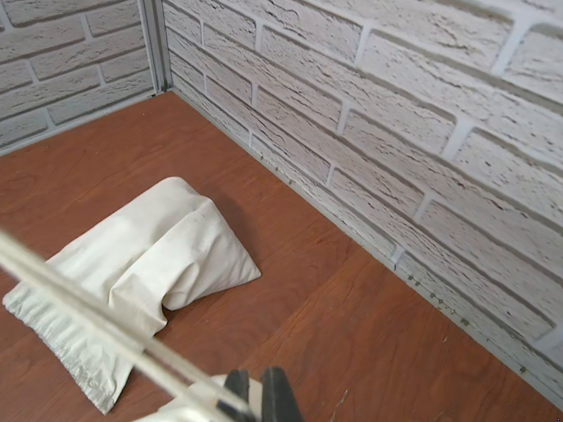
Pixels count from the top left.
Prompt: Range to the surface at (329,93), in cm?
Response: 46.6

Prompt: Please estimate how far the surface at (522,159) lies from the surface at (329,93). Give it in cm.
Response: 23.2

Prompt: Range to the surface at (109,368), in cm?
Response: 35.3

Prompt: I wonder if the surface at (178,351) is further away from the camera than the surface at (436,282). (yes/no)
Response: no

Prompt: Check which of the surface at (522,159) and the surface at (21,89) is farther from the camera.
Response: surface at (21,89)

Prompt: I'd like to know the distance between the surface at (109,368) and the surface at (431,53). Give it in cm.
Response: 45.0

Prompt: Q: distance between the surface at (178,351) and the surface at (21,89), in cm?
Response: 54.1

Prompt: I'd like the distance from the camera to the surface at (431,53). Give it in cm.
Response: 35.2

